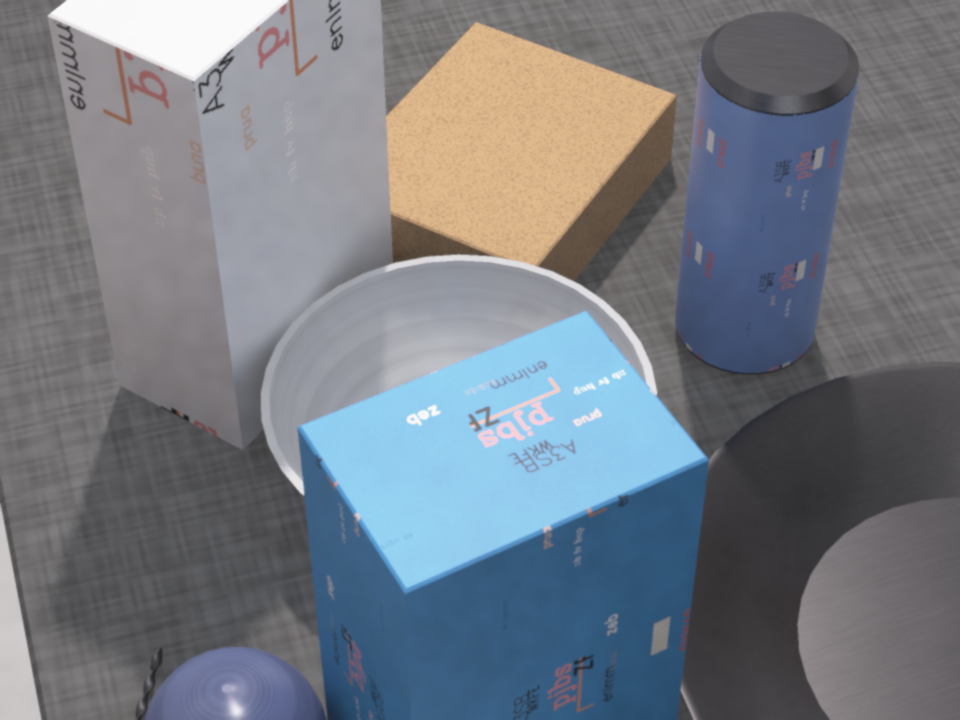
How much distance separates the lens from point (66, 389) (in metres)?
0.761

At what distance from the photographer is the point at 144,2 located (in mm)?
639

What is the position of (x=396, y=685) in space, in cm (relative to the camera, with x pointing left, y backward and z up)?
(2.2, -54.3, -8.6)

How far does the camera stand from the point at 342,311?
0.742 m

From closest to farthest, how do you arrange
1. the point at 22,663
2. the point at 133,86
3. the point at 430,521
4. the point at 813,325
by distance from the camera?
the point at 430,521
the point at 133,86
the point at 813,325
the point at 22,663

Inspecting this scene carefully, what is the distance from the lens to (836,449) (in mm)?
721

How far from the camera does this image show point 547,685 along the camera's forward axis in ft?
1.858

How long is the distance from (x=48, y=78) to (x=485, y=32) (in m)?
0.193

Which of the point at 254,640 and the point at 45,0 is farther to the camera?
the point at 45,0

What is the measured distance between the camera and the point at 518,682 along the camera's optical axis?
1.829ft

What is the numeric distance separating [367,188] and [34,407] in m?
0.148

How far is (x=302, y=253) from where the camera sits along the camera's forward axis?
0.717 metres

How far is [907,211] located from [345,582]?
0.364 meters

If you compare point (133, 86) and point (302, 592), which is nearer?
point (133, 86)

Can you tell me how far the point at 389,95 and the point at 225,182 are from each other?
0.234 meters

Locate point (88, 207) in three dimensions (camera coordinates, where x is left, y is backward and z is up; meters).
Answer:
(0.133, -0.694, 0.052)

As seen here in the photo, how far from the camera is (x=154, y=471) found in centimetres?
73.4
